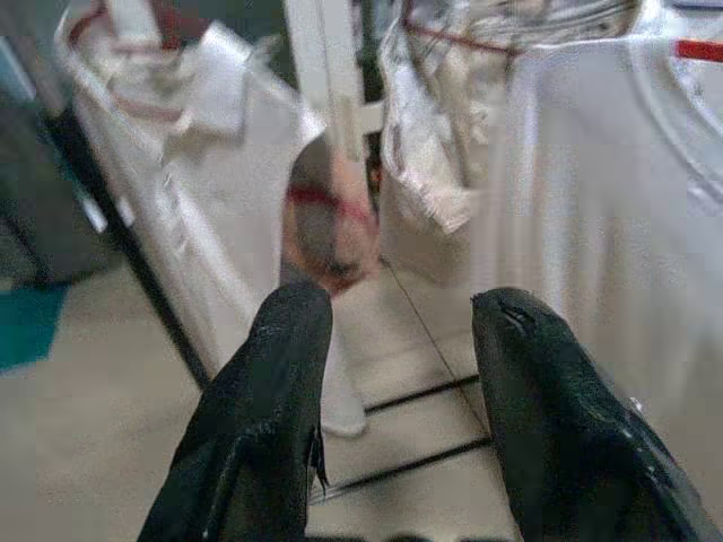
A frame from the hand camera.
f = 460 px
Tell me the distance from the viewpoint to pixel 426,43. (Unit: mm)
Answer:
Along the camera's viewing axis, pixel 426,43 is 539 mm out.
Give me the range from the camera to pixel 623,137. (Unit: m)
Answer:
Pixel 623,137 lies at roughly 0.412 m from the camera.
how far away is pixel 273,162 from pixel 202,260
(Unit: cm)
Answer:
Straight-line distance, pixel 202,260 to pixel 273,162: 19.2 cm.
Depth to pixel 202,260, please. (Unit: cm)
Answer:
Seen from the camera, pixel 202,260 lies at a depth of 51.4 cm.
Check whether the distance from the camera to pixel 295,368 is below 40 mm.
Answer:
Nope.
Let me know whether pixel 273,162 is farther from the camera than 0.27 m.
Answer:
Yep.
